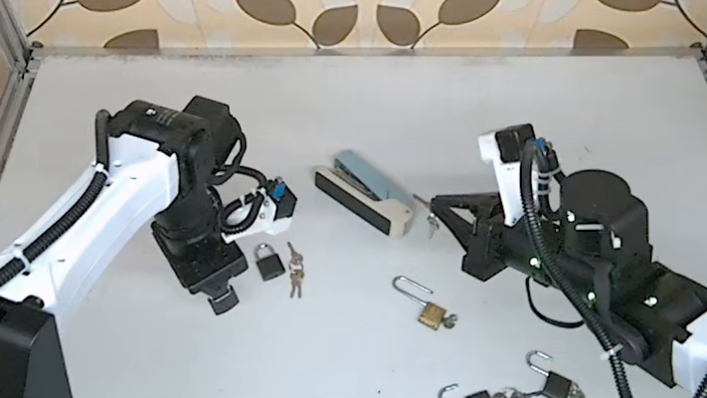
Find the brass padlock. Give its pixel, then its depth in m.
(432, 316), 0.928 m
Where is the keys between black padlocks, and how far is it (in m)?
(515, 397), 0.866 m
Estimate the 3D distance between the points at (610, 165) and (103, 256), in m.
0.805
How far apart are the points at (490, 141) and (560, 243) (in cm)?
11.5
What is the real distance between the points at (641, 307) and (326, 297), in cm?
44.9
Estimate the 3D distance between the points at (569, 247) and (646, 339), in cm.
9.3
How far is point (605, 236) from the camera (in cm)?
59.8
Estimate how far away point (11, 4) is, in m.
1.205
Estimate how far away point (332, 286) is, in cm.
96.8
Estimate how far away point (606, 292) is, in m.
0.613
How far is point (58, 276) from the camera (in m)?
0.486
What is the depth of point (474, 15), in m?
1.207
